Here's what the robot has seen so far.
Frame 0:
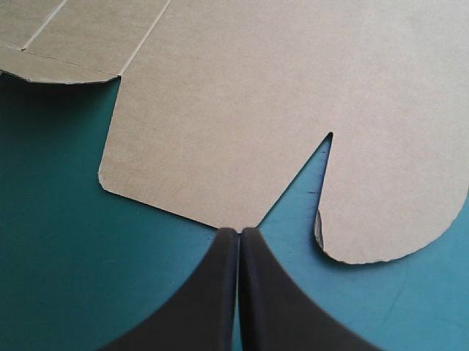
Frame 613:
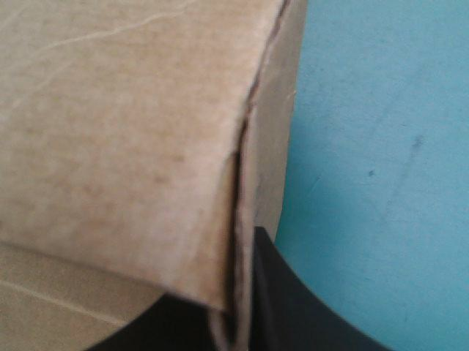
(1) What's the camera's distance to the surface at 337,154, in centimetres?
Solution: About 26.6 cm.
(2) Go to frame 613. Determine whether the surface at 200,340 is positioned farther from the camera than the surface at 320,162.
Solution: No.
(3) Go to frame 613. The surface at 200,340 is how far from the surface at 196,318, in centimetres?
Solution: Best guess: 0.9 cm.
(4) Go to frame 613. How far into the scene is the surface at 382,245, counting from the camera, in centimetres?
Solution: I'd estimate 25.8 cm.
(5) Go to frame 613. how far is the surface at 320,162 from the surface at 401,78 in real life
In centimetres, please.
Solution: About 8.2 cm.
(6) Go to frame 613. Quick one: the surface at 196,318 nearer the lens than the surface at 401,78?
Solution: Yes.
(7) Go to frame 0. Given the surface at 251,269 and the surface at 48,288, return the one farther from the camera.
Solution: The surface at 48,288 is the farther one.
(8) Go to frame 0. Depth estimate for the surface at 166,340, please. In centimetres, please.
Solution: 6.0 cm or so.
